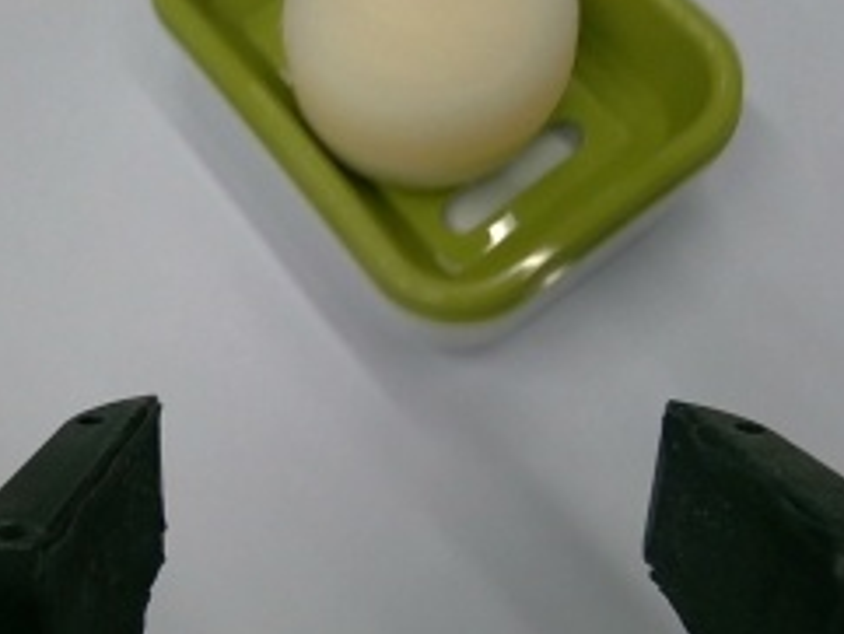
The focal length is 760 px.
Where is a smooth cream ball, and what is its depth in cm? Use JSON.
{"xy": [429, 47], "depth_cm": 16.0}
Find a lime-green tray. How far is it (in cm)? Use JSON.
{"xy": [649, 103], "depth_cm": 18.3}
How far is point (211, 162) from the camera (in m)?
0.21
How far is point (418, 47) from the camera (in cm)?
16.1
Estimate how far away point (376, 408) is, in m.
0.19
